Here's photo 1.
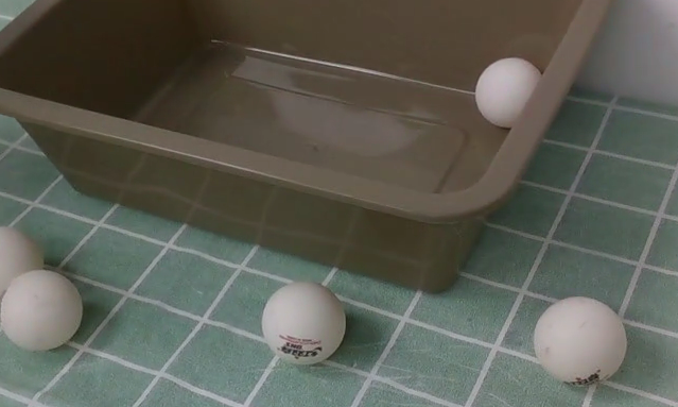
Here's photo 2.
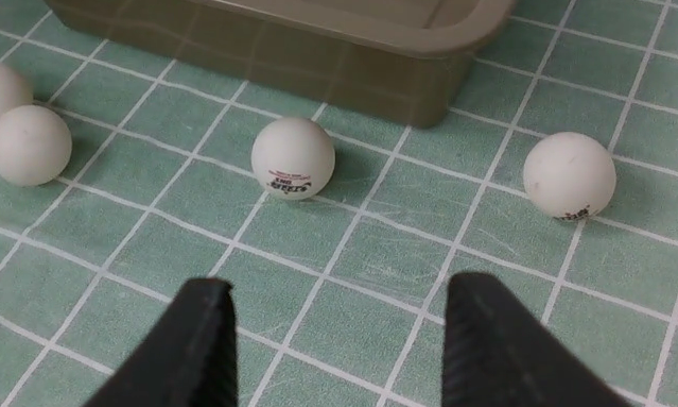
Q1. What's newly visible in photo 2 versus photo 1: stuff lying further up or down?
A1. down

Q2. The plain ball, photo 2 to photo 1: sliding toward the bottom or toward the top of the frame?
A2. toward the bottom

